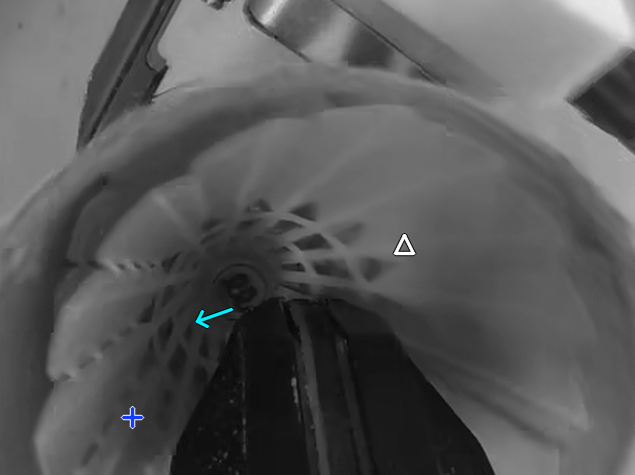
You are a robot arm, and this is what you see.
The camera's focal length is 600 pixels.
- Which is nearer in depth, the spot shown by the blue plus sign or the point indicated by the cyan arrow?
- the spot shown by the blue plus sign
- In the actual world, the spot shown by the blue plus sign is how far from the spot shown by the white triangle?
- approx. 4.8 centimetres
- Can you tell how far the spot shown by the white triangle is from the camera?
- approx. 9.5 centimetres
